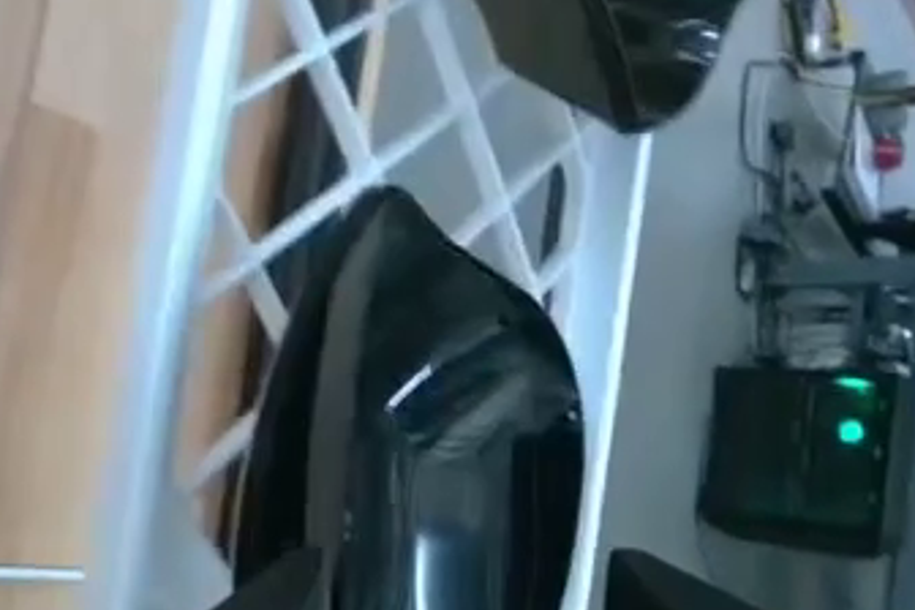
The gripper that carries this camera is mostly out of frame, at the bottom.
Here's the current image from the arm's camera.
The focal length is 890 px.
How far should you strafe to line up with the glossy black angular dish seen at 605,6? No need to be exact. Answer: Right by 1 in.
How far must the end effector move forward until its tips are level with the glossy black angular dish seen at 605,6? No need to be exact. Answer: About 3 in.
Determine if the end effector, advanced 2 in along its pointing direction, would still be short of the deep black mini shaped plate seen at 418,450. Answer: No.
